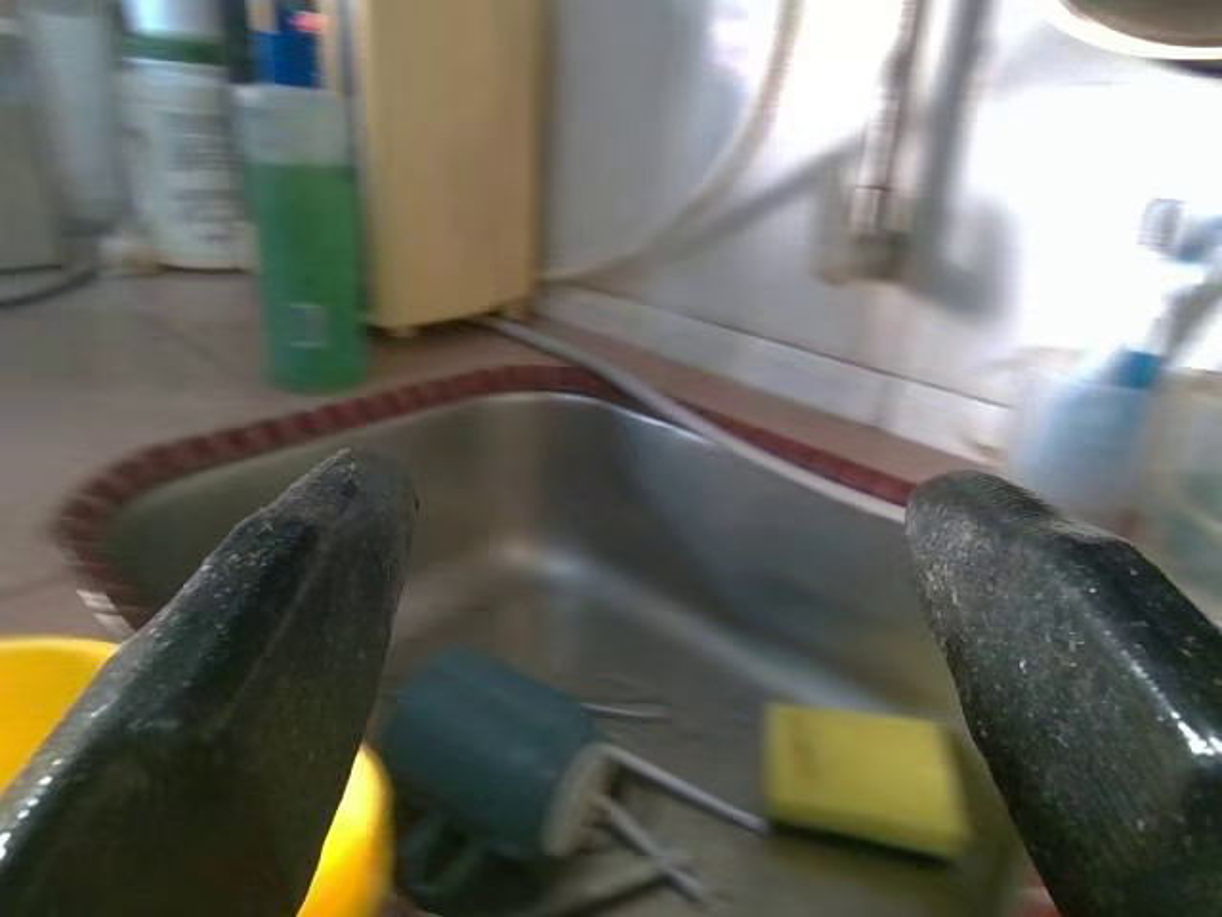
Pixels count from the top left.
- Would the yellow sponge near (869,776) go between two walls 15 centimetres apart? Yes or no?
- yes
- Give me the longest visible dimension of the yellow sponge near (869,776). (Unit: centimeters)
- 9.9 centimetres
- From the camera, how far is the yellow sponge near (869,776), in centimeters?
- 38.7 centimetres
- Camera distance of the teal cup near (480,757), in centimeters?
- 34.9 centimetres
